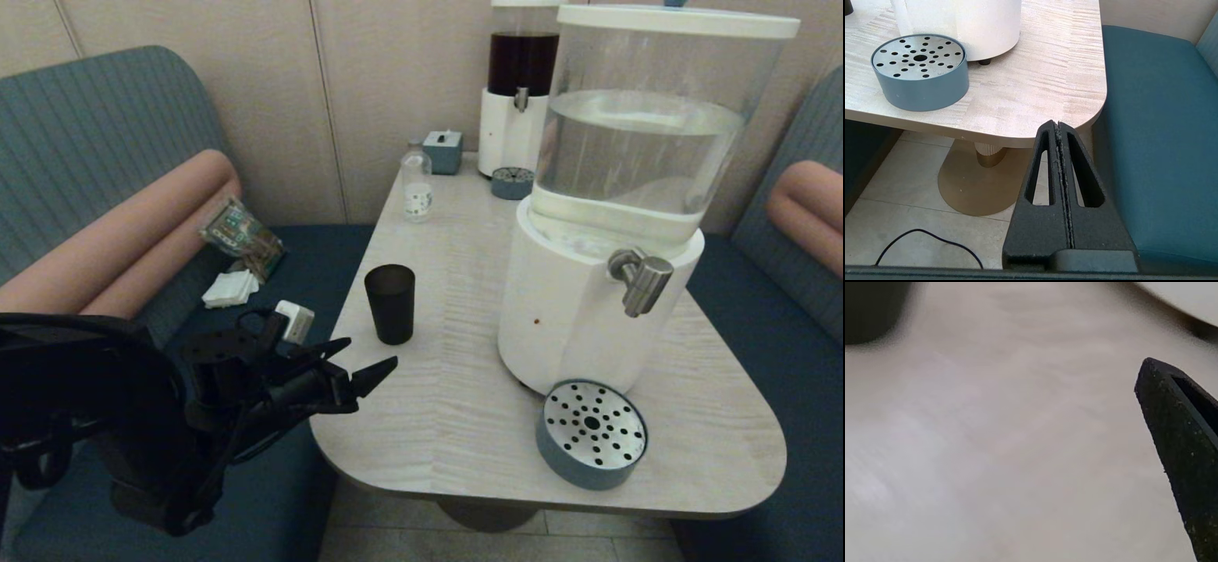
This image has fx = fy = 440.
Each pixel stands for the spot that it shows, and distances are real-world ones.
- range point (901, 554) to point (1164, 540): 11.8 cm.
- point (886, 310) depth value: 20.0 cm.
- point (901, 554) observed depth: 16.2 cm.
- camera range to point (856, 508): 16.4 cm.
